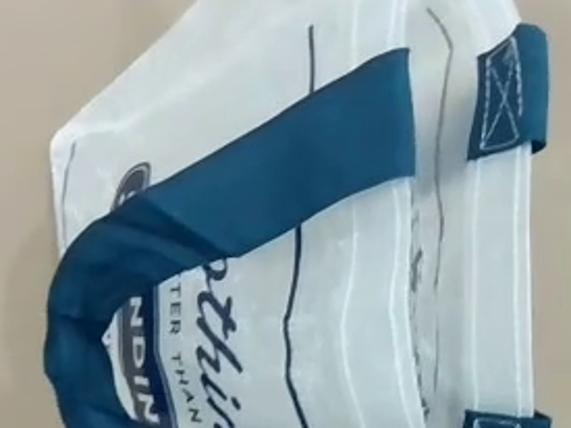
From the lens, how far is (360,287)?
0.707 feet

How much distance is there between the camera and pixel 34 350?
0.435 meters

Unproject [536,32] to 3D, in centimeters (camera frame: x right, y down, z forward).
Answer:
(8.0, -6.0, 23.0)

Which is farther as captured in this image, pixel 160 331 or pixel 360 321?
pixel 160 331

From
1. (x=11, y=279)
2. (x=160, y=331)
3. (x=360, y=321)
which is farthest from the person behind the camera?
(x=11, y=279)

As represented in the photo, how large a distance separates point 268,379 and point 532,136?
4.64 inches

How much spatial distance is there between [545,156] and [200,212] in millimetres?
424

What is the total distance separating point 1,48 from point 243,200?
28.6 cm

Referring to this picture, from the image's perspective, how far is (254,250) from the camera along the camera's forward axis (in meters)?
0.260

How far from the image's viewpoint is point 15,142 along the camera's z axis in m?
0.453

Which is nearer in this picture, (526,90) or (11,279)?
(526,90)

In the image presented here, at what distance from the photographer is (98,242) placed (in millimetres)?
315

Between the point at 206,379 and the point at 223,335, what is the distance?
0.023 metres

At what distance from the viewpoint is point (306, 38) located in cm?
25.3

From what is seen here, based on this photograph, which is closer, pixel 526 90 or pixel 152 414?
pixel 526 90

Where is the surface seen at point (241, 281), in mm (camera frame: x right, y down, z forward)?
(-15, 24, 266)

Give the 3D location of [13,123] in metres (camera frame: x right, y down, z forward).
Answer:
(-0.170, -0.061, 0.454)

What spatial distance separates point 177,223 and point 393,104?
0.104m

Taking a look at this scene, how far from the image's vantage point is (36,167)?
1.490ft

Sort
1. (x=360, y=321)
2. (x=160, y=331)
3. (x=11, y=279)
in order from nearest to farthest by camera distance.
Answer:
(x=360, y=321) < (x=160, y=331) < (x=11, y=279)

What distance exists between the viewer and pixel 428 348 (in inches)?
9.81

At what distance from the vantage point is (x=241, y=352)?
0.264m
